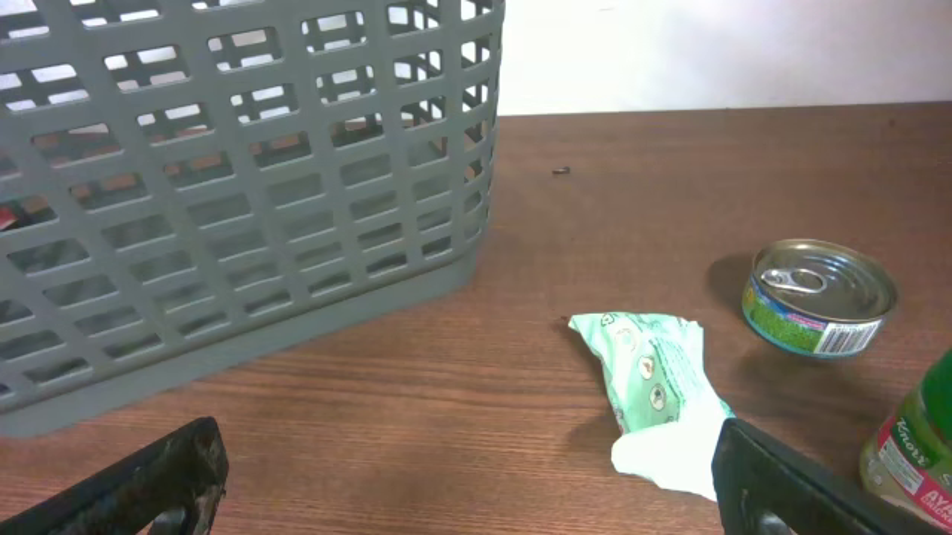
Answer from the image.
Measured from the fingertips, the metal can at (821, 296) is 28.4 cm away.
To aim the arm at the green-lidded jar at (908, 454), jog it 17.6 cm right and 7.9 cm down.
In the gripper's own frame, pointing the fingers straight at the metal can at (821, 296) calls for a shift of 20.8 cm right and 6.4 cm down.
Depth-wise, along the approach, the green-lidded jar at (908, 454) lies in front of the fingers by 7.4 cm.
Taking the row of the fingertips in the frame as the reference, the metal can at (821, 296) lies above it.
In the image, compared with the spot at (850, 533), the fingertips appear higher.
